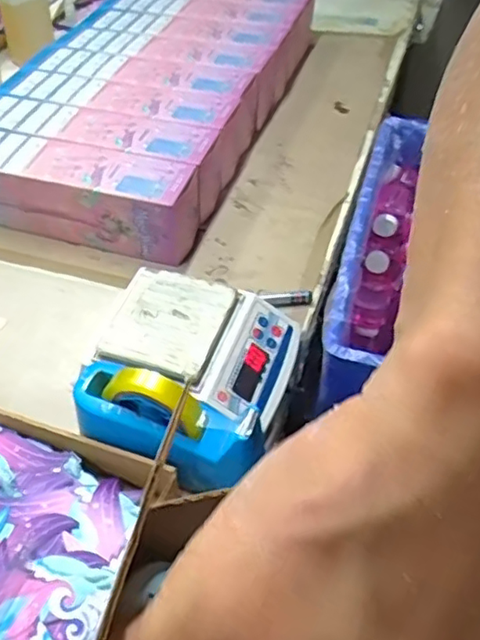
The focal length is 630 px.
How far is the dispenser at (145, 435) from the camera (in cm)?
64.3
